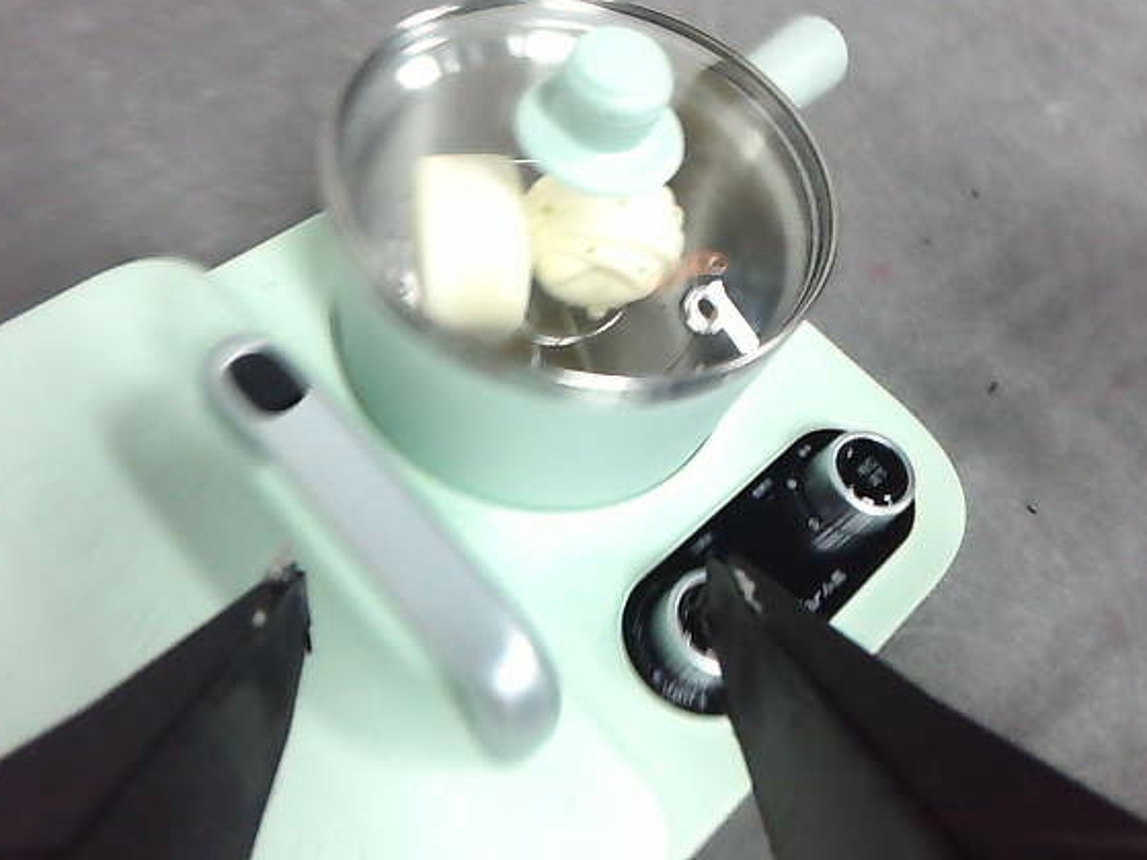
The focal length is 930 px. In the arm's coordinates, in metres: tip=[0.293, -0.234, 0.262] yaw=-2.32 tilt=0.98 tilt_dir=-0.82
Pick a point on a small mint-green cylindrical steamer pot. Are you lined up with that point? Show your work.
Small mint-green cylindrical steamer pot: pixel (577, 409)
Where the gripper would land, going straight down: (462, 813)
Gap right in the picture ~ 0.027 m
Gap up in the picture ~ 0.093 m
Picture right, in the arm's axes = (cos(yaw), sin(yaw)) = (cos(-2.32), sin(-2.32)) = (-0.681, -0.732)
Picture up, in the arm's axes = (-sin(yaw), cos(yaw)) = (0.732, -0.681)
Move = gap right * picture right + gap up * picture up = 0.027 * (-0.681, -0.732) + 0.093 * (0.732, -0.681) = (0.050, -0.083) m
New position = tip + move = (0.293, -0.234) + (0.050, -0.083) = (0.343, -0.317) m
Length of the move = sqrt(0.050**2 + (-0.083)**2) = 0.097 m
Lined up (within 0.02 m)? 0.097 >= 0.02, so no
